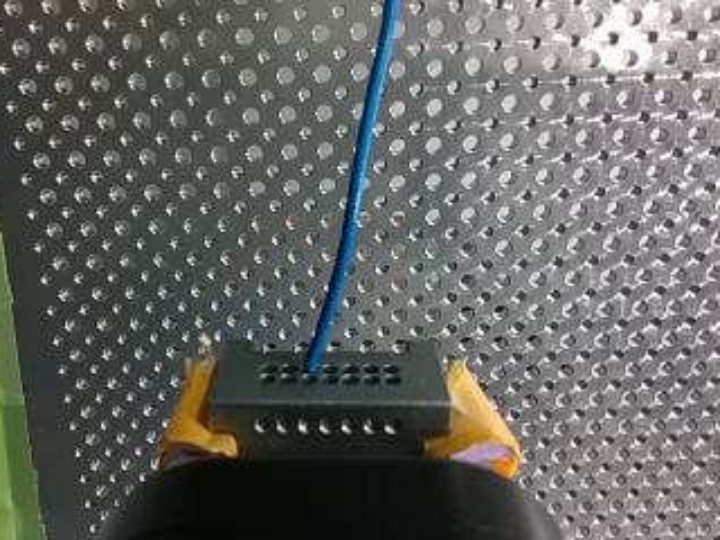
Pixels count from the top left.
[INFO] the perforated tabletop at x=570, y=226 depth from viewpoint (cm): 39.4
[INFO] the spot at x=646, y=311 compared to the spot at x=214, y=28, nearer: spot at x=214, y=28
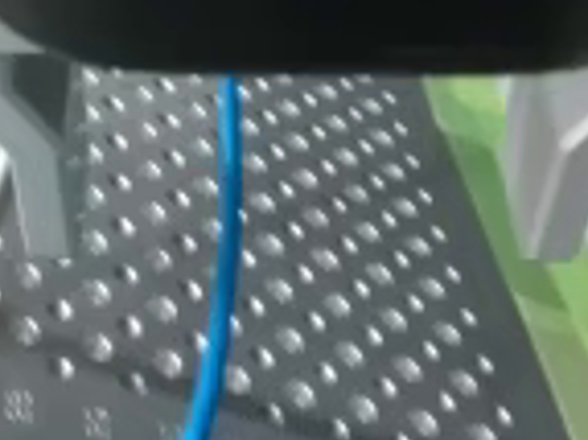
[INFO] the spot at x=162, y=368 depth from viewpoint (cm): 33.2
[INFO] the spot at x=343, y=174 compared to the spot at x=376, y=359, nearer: spot at x=376, y=359
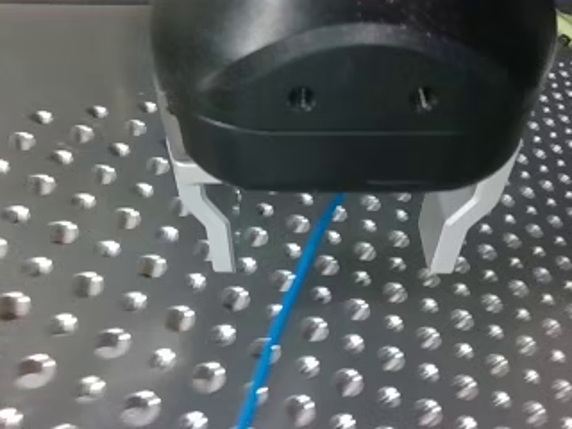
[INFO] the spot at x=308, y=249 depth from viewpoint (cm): 19.7
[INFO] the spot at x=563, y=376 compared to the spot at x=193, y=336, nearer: spot at x=193, y=336
